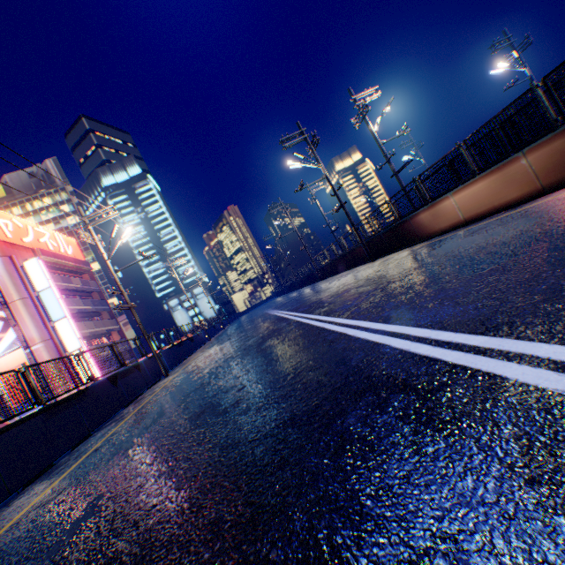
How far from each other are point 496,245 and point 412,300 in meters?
2.07

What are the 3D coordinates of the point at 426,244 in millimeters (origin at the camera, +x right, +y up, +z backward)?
(5556, 1444, -10875)

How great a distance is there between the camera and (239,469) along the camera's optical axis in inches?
88.6

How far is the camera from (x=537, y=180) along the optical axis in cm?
762

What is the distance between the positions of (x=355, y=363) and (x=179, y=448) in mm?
2339

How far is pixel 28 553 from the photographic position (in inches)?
109

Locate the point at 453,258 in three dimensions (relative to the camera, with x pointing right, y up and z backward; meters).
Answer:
(3.55, 0.50, -5.87)

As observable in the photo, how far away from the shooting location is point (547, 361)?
5.38ft

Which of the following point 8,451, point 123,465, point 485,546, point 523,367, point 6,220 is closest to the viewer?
point 485,546

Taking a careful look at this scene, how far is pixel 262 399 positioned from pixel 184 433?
1.26 metres

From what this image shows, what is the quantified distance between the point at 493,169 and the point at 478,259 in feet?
19.1

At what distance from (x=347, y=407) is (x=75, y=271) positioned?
154 feet

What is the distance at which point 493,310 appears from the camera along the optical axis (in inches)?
104

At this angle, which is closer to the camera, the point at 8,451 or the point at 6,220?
the point at 8,451

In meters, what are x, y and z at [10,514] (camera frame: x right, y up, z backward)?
(-4.36, -3.71, -4.53)

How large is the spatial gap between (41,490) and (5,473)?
1566 mm

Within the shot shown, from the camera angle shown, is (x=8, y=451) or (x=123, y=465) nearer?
(x=123, y=465)

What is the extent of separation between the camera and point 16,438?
20.7 feet

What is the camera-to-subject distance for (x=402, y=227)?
13898 mm

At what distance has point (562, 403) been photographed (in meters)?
1.33

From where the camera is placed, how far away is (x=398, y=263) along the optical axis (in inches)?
388

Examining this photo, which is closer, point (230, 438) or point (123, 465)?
point (230, 438)

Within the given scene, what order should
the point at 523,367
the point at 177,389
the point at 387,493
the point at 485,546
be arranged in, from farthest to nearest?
the point at 177,389, the point at 523,367, the point at 387,493, the point at 485,546
